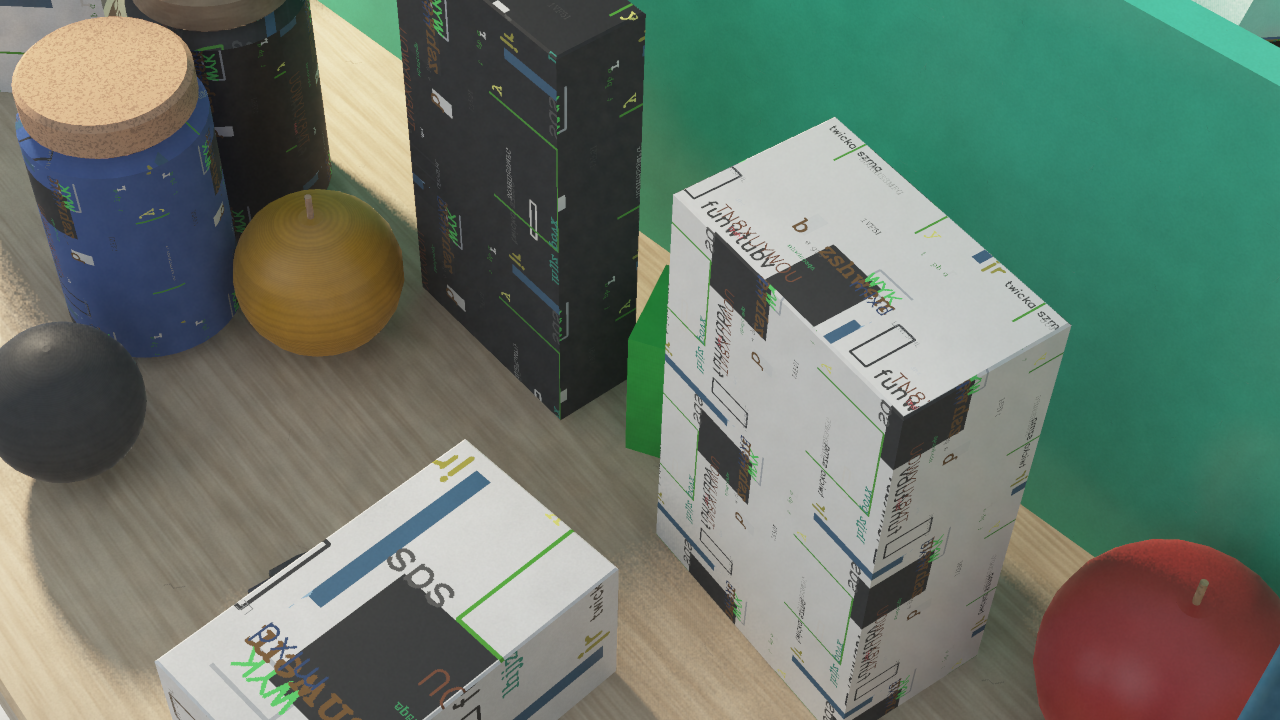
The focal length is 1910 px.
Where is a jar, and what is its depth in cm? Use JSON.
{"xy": [128, 182], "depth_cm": 65.2}
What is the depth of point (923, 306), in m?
0.523
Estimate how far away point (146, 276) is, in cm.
68.6
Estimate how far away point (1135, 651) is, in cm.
56.6
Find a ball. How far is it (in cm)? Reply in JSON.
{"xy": [68, 402], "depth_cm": 64.6}
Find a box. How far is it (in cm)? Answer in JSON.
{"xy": [530, 180], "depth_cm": 63.2}
